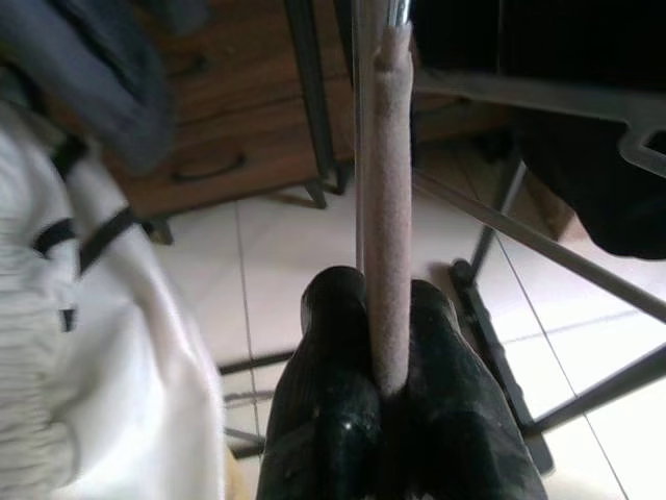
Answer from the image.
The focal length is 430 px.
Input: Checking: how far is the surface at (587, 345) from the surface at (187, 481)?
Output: Approximately 73.5 cm.
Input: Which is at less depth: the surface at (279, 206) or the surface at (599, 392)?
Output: The surface at (599, 392) is closer.
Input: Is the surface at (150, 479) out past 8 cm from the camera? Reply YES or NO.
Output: YES
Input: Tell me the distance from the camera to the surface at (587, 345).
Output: Approximately 73.5 cm.
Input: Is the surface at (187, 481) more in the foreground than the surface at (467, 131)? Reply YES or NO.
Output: YES
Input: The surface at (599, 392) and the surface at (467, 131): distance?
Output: About 51.2 cm, straight-line.
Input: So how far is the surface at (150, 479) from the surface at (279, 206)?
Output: roughly 78.9 cm
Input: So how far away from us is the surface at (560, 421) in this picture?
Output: The surface at (560, 421) sits about 53.5 cm away.
